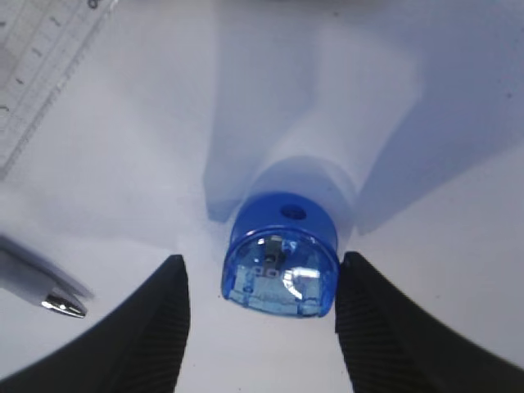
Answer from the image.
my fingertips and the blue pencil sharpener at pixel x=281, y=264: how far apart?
roughly 0.007 m
